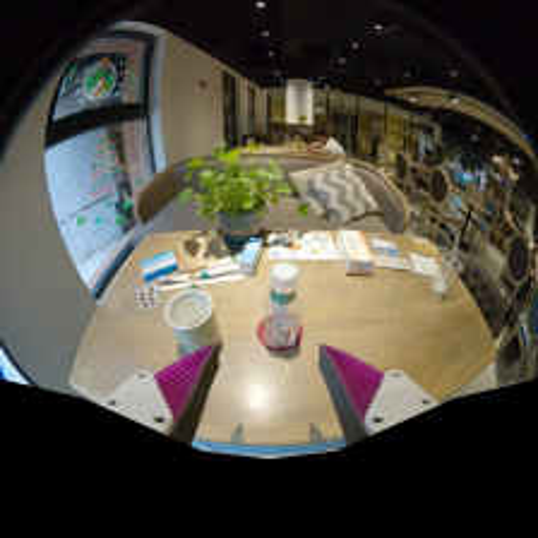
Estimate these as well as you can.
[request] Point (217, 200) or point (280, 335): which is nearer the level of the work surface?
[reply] Point (280, 335)
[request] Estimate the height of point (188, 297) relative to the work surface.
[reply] 8.6 cm
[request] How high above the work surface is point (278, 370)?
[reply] 0.0 cm
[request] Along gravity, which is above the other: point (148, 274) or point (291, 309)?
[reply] Point (291, 309)
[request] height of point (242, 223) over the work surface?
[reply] 7.8 cm
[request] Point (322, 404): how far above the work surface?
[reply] 0.0 cm
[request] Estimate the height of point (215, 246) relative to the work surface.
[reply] 2.0 cm
